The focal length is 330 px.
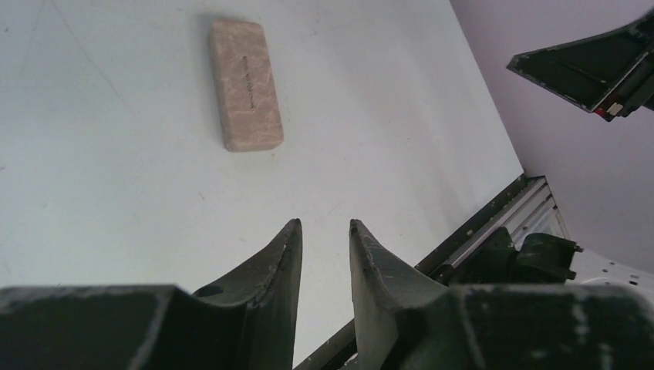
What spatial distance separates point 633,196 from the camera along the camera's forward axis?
0.643 metres

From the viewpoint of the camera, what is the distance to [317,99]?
1.597 ft

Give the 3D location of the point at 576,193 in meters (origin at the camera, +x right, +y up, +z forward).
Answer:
(0.544, -0.015, 0.720)

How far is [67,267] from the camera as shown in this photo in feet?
1.025

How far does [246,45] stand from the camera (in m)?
0.407

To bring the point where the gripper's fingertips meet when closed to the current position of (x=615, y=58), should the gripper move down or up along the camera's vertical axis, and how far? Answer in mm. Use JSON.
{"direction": "up", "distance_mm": 121}

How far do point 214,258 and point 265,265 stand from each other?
0.316 metres

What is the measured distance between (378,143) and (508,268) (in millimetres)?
292

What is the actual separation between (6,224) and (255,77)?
284 mm

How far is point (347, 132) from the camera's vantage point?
1.650ft

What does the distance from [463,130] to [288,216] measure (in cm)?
40.7

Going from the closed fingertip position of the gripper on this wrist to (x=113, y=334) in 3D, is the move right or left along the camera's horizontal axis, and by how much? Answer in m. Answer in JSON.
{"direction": "left", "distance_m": 0.019}

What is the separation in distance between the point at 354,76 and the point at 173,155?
30.1 centimetres

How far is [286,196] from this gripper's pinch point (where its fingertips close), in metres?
0.292

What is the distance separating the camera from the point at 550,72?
29.1 cm

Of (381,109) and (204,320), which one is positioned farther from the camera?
(381,109)

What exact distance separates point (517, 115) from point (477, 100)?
13.4cm

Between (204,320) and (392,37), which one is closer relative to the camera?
(204,320)

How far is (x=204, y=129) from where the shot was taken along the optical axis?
1.307ft

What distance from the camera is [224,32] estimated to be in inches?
15.54

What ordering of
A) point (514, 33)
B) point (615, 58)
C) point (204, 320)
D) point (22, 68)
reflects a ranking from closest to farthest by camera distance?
point (204, 320)
point (615, 58)
point (22, 68)
point (514, 33)

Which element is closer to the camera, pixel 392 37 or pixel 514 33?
pixel 392 37

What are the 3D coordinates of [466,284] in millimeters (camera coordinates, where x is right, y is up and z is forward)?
(234, -166, 561)

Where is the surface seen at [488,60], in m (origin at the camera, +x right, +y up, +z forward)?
(0.357, 0.281, 0.734)

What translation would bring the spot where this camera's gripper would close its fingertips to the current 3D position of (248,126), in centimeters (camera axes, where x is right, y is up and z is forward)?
(-9.3, 8.9, 24.2)

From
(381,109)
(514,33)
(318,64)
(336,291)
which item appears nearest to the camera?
(336,291)

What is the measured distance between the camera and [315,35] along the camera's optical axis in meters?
0.506
